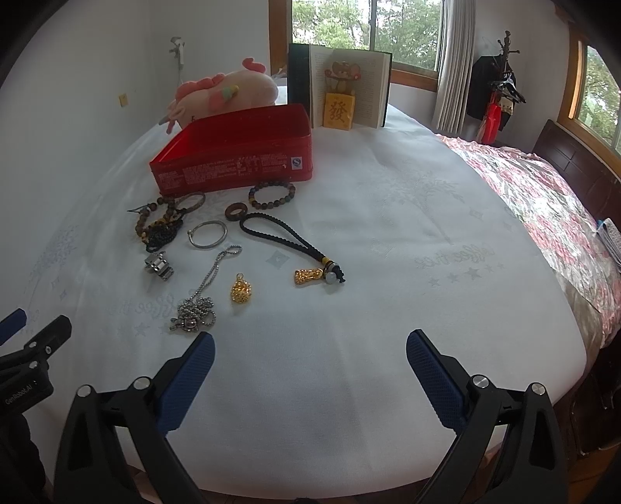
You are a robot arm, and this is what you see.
<question>Which is further off, pixel (257, 290) or pixel (498, 179)?</question>
<answer>pixel (498, 179)</answer>
<question>Find the distance between pixel (455, 287) and pixel (341, 233). (Unit: centimeters) Just the number.</question>
<answer>13.3</answer>
<question>Less than 6.5 cm between the lens and pixel (264, 404)? Return a boolean.</question>
<answer>false</answer>
<question>How far is pixel (341, 233) from me, looking through this camera in centimeters? Just the number.</question>
<answer>25.2</answer>
<question>Is pixel (455, 287) nearer to the point the photo was taken from than pixel (345, 176)? Return a boolean.</question>
<answer>true</answer>
